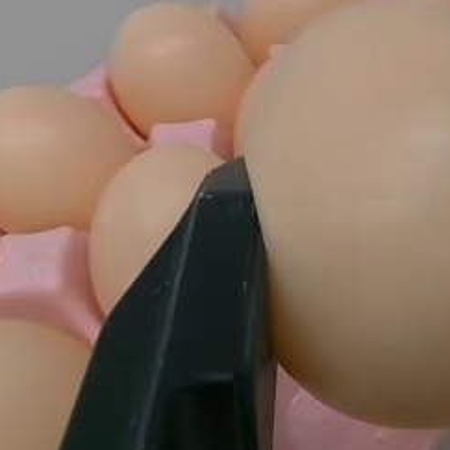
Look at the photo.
(1) Could you tell me the width of the smooth tan-orange egg located at (x=180, y=67)? Tell me briefly.
Solution: Somewhere near 0.039 m.
(2) Camera distance of the smooth tan-orange egg located at (x=180, y=67)? Tell me briefly.
Solution: Roughly 0.198 m.
